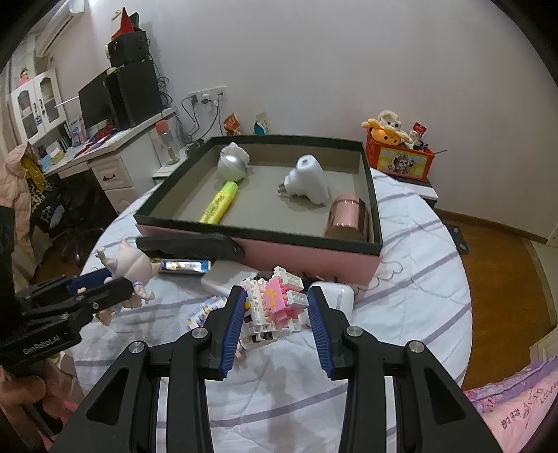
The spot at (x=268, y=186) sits 326 mm from the camera.
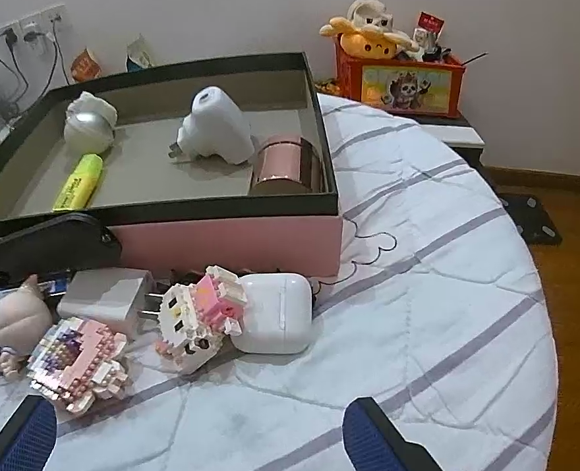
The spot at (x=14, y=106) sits 1110 mm from the camera.
